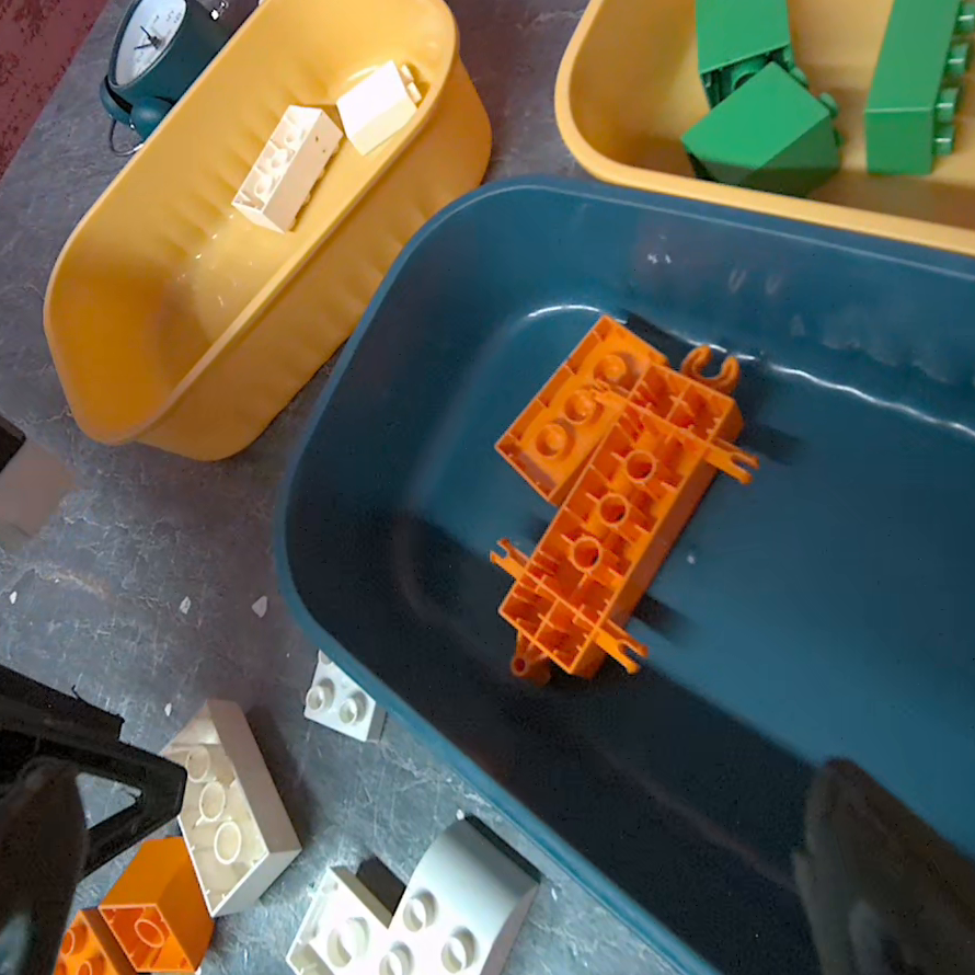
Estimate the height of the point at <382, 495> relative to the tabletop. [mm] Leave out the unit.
19
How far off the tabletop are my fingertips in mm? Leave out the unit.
162
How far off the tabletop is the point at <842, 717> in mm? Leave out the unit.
0
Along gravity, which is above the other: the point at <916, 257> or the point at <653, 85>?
point at <916, 257>
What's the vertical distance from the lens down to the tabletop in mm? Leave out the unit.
256
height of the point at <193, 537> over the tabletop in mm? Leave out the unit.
0
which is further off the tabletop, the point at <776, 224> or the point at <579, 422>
point at <776, 224>
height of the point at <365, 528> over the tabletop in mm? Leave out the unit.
22
